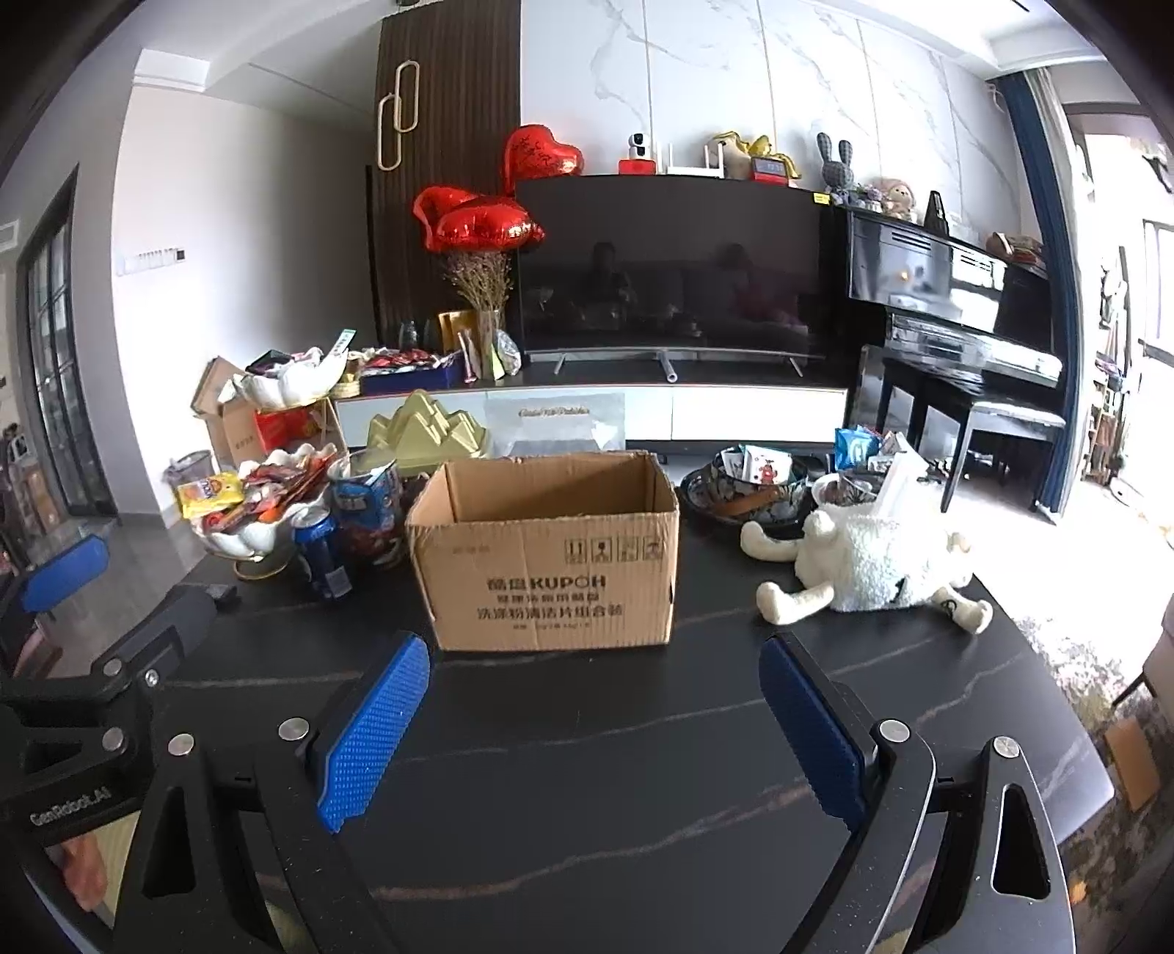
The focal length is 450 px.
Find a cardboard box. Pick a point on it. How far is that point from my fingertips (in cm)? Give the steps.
Where the fingertips would meet: pixel (597, 630), depth: about 12.9 cm
Cardboard box: pixel (532, 555), depth: about 37.4 cm
Ahead = object depth - fingertip depth = 37.4 - 12.9 = 24.5 cm
Right of the fingertips: about -5.2 cm
Down from the fingertips: about 0.5 cm
Distance = sqrt(ahead^2 + right^2 + down^2) = sqrt(24.5^2 + (-5.2)^2 + 0.5^2) = 25.1 cm
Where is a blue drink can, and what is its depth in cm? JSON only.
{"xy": [315, 538], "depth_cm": 45.2}
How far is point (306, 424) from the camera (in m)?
2.428
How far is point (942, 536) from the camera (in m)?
0.425
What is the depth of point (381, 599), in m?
0.504
